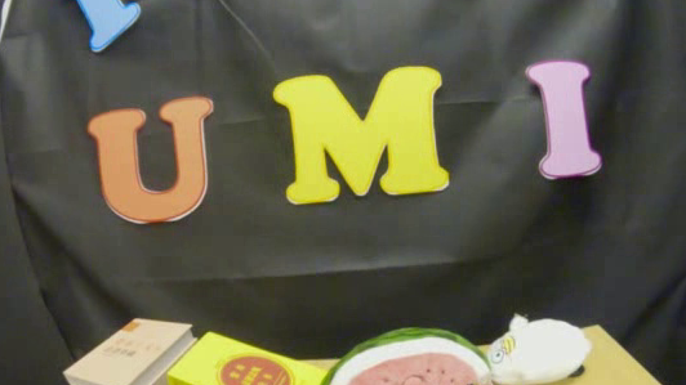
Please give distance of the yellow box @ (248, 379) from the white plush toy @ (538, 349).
51.0 cm.
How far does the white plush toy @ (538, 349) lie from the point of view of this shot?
60.9 cm.
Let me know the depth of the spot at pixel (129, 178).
90.9 cm.
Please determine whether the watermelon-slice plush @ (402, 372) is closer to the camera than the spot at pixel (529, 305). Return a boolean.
True
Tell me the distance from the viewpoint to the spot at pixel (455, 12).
82.9 cm.
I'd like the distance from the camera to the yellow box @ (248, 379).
64.6 cm.
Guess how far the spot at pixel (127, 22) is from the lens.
85.7 cm.
